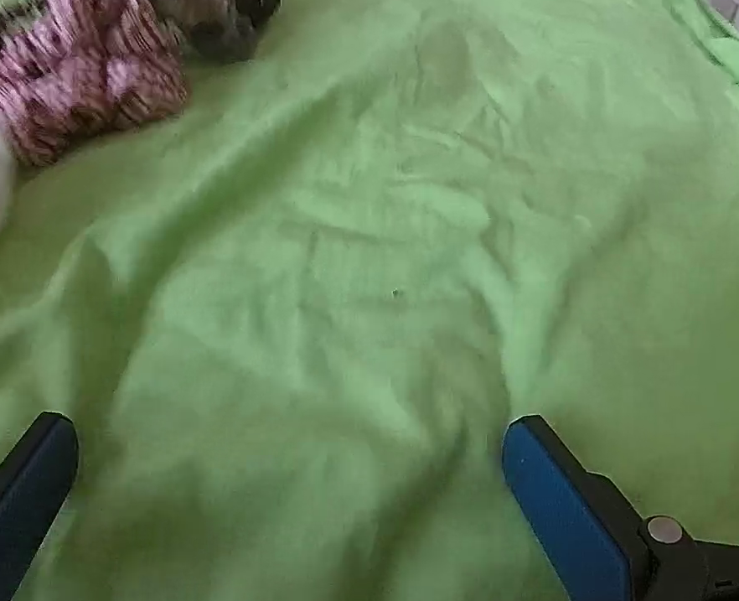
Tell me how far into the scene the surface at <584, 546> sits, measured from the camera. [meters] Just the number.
0.077

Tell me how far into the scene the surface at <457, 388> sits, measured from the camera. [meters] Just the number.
0.128

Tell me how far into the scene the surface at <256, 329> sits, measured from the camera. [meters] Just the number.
0.131

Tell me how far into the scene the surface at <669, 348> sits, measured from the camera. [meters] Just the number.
0.144

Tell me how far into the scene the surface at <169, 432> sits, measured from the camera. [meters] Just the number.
0.110

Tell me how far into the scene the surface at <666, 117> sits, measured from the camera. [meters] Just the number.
0.215

